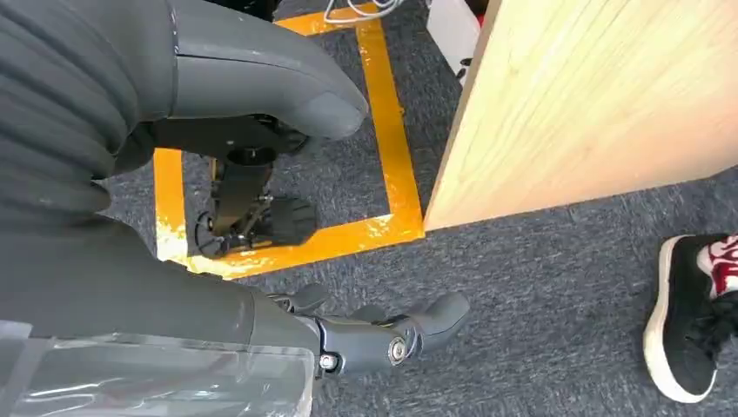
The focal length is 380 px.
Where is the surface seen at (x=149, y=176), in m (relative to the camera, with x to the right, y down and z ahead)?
(-0.465, -0.073, 0.790)

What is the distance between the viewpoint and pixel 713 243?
2.035 ft

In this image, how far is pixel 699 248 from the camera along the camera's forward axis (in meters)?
0.637

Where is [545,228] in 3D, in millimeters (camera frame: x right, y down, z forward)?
(345, 33, 738)

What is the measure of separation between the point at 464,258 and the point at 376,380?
27.6 centimetres

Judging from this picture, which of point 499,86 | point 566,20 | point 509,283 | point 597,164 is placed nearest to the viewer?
point 566,20

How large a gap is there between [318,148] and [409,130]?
197 mm

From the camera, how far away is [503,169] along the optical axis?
491mm

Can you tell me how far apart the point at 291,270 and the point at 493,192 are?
0.397m

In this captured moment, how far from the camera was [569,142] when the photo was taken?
44.7 centimetres

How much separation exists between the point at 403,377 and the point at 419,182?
0.371m

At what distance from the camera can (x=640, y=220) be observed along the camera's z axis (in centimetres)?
74.0

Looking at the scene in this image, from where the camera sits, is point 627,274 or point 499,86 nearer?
point 499,86

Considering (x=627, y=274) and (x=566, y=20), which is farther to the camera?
(x=627, y=274)

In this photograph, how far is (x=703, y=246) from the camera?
63.3 centimetres

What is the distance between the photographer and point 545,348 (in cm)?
67.2

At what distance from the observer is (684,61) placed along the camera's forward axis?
31.8cm
